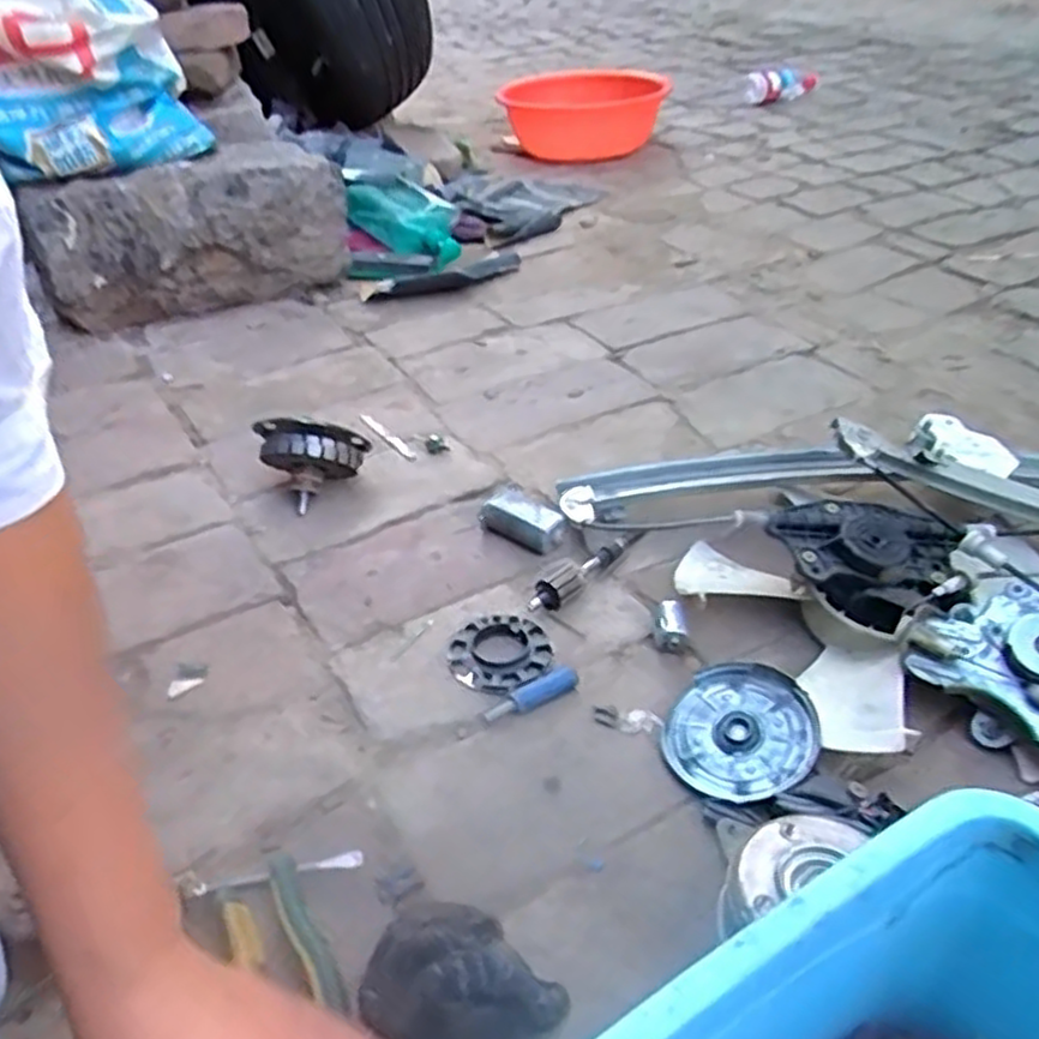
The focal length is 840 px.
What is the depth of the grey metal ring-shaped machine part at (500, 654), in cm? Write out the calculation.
Edges: (446, 654), (554, 654)
Real span ≈ 7.9 cm
Span in the image = 554 - 446 = 108 px
Distance from the camera = focal length · real span / span in the image = 840 · 7.9 / 108 = 61.4 cm
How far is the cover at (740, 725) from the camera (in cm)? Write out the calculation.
Edges: (659, 737), (821, 737)
Real span ≈ 10.5 cm
Span in the image = 821 - 659 = 162 px
Distance from the camera = focal length · real span / span in the image = 840 · 10.5 / 162 = 54.4 cm
